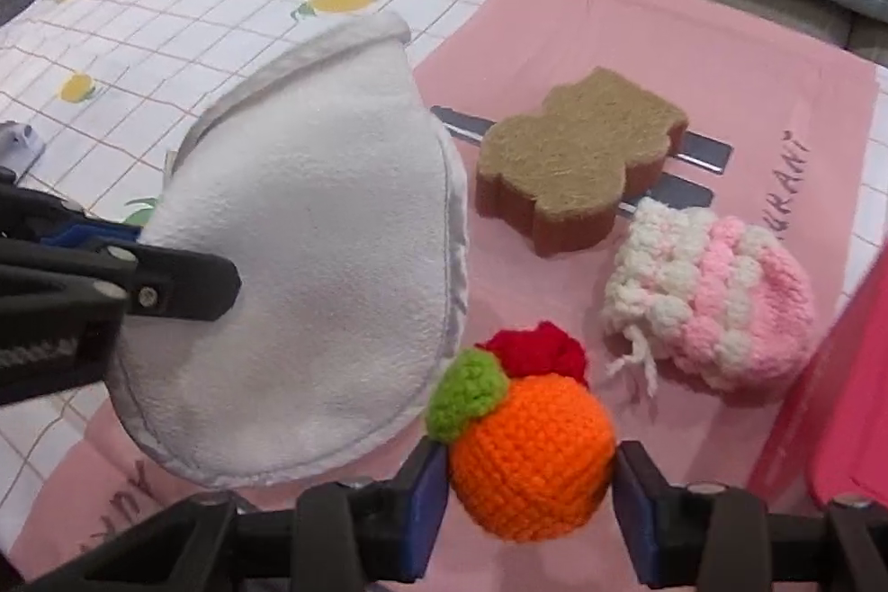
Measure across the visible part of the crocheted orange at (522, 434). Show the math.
Actual size ≈ 4.4 cm
Edge pixels: (486, 343), (563, 534)
Size in the image = sqrt((563 - 486)^2 + (534 - 343)^2) = 206 px
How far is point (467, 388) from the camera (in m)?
0.136
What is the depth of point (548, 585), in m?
0.247
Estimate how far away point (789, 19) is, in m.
0.529
